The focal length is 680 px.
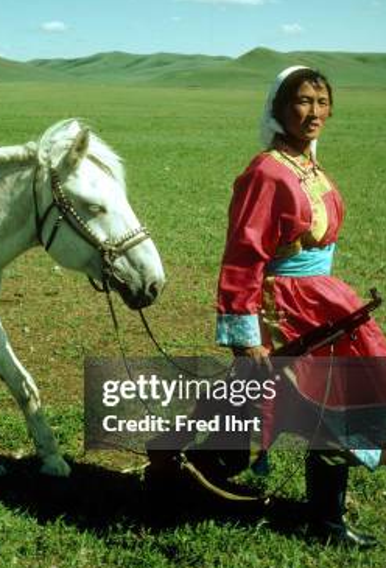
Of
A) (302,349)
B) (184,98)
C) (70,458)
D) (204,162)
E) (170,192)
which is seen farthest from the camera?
(184,98)

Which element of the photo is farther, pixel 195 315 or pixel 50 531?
pixel 195 315

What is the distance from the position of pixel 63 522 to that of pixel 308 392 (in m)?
1.60

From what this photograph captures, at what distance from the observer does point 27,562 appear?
3.58m

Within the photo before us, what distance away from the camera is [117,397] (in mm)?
3995

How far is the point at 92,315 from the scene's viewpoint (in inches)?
304

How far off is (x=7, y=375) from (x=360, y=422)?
2140 mm

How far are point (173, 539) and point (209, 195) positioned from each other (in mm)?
12764

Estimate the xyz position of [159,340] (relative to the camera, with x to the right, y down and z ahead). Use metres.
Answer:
(-0.35, 0.57, 7.05)

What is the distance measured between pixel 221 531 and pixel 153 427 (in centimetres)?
73

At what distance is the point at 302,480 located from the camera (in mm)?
4460

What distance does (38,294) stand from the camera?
8.47 metres

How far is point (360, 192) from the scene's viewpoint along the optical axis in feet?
55.7

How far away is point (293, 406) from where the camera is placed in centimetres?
357

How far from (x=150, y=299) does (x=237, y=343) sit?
1.89 ft

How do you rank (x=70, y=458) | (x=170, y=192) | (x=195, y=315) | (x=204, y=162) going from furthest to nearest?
(x=204, y=162)
(x=170, y=192)
(x=195, y=315)
(x=70, y=458)

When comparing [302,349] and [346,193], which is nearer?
[302,349]

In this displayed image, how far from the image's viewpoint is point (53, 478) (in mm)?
4373

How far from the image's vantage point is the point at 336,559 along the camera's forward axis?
12.1 ft

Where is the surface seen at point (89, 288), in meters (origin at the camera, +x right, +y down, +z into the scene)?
(-1.33, 0.06, 8.69)

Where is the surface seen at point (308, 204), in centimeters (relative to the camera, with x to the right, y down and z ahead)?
(55, -38, 329)

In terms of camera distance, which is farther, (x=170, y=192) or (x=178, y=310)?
(x=170, y=192)

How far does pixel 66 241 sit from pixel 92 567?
5.50ft
